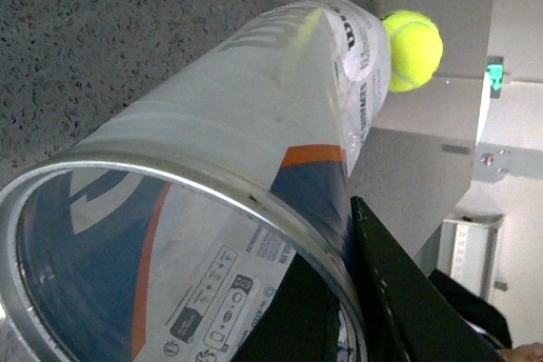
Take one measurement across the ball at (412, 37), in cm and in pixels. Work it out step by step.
Real span ≈ 6.1 cm
Endpoints: (410, 11), (418, 87)
Apparent span = sqrt((418 - 410)^2 + (87 - 11)^2) = 76 px
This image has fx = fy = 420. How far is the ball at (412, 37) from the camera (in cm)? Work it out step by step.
Depth = focal length * real span / apparent span = 420 * 6.1 / 76 = 33.7 cm
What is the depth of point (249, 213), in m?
0.07
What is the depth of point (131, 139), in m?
0.07
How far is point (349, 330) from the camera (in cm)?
7.7
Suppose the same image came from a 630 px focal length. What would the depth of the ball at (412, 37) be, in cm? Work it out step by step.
Depth = focal length * real span / apparent span = 630 * 6.1 / 76 = 50.6 cm
